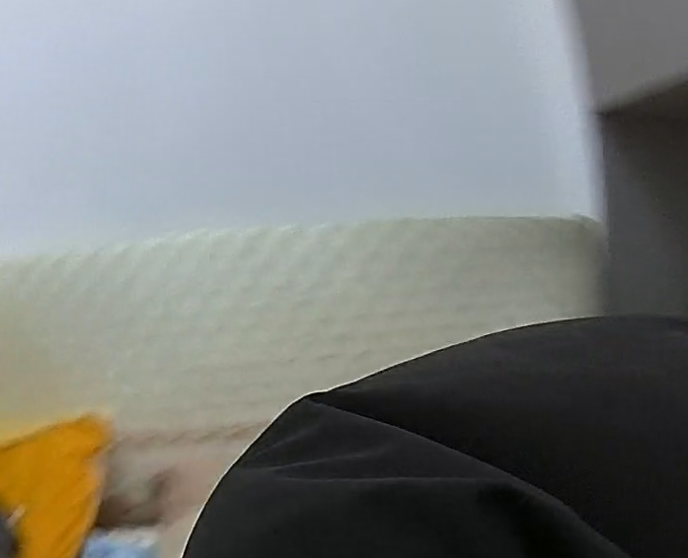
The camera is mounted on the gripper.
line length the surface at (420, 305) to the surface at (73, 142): 74 cm
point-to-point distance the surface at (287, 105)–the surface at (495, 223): 45 cm
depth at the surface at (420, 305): 110 cm
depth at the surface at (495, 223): 114 cm
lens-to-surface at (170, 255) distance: 106 cm
